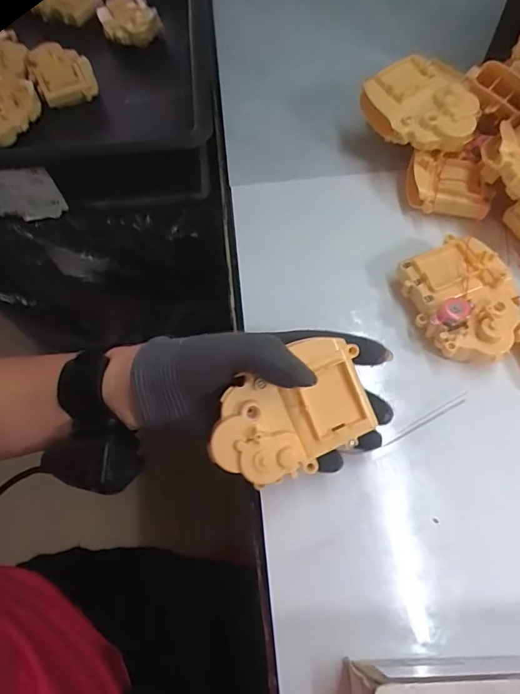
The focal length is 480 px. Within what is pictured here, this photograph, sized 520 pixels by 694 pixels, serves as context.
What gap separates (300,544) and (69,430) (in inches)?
6.82

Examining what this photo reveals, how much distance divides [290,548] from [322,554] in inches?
0.80

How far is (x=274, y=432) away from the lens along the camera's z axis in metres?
0.279

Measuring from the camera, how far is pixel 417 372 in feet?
1.171

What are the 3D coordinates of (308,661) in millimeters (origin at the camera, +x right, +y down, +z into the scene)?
(28, 182, 275)

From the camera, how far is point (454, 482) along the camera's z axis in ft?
1.047

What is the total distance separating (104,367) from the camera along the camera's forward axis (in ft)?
1.030

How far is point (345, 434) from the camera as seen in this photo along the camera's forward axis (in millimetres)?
284

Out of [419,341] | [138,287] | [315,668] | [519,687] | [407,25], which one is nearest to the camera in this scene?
[519,687]

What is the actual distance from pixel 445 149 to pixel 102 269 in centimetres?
40.6

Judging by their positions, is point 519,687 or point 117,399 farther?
point 117,399

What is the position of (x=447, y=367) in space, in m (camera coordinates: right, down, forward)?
(0.141, 0.015, 0.357)

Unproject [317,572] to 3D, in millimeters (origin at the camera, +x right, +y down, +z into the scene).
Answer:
(35, 139, 294)

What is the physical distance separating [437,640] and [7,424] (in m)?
0.305

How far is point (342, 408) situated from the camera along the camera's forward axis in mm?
282

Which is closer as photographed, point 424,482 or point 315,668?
point 315,668

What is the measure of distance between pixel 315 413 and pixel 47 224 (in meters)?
0.396

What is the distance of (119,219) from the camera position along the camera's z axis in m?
0.505

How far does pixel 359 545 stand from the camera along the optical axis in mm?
302

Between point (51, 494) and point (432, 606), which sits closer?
point (432, 606)

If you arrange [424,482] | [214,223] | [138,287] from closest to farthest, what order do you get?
[424,482] → [214,223] → [138,287]

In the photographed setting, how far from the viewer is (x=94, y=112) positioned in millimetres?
592

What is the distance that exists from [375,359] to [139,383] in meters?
0.153
